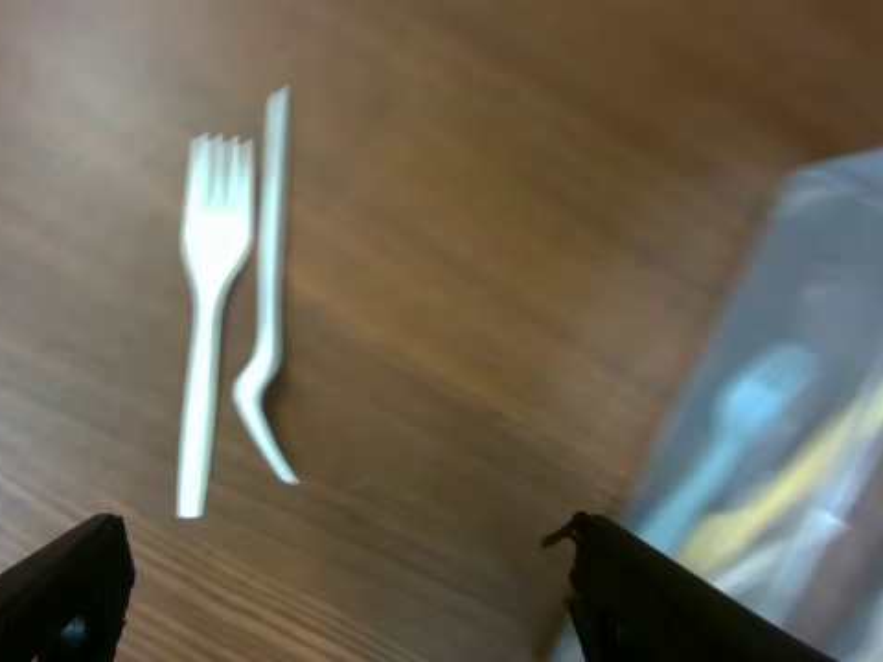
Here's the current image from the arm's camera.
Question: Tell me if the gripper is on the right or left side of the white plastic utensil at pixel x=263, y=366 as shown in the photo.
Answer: Right.

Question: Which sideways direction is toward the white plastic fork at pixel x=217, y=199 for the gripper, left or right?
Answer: Left.

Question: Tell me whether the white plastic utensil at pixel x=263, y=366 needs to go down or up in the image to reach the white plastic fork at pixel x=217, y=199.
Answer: Up.

